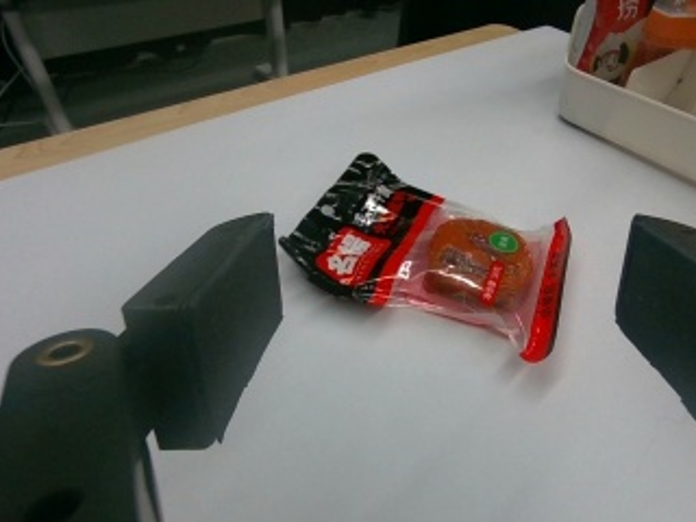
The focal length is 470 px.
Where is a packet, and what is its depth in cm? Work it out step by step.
Pixel: (392, 244)
Edges: (312, 209), (559, 294)
Apparent size = √((559 - 312)² + (294 - 209)²) = 261 px
Real size ≈ 14.9 cm
Depth = focal length × real size / apparent size = 470 × 14.9 / 261 = 26.8 cm
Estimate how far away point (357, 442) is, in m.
0.197
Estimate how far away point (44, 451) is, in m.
0.049
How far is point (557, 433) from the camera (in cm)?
21.0
